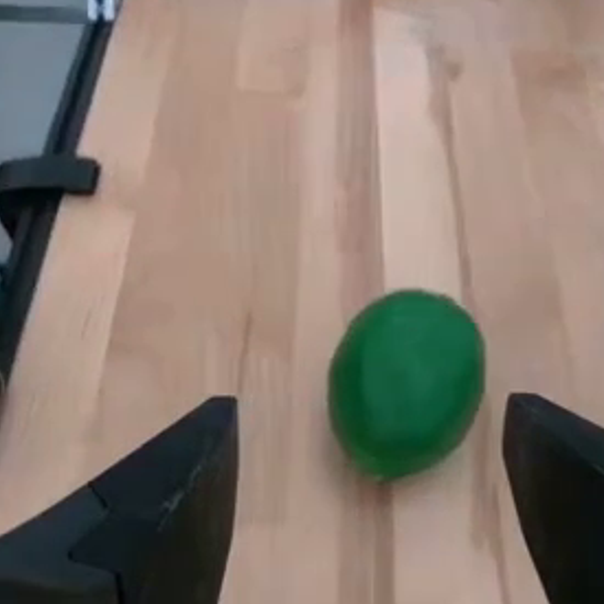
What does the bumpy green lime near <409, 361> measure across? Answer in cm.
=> 6.5 centimetres
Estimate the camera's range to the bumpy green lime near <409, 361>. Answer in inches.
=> 11.6 inches
